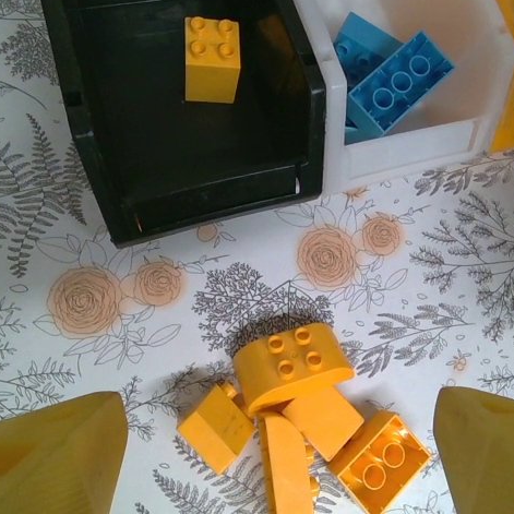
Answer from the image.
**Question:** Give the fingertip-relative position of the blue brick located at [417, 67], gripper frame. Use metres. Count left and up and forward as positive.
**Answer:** -0.087, 0.061, 0.215

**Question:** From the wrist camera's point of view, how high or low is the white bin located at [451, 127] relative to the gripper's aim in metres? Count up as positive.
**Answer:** 0.028

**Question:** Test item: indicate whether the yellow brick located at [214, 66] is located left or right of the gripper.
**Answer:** left

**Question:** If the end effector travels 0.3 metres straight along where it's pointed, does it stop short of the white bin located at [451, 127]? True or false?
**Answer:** False.

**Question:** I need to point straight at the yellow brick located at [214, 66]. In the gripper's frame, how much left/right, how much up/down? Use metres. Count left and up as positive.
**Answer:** 0.036, 0.062

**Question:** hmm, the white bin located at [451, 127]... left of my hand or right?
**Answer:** right

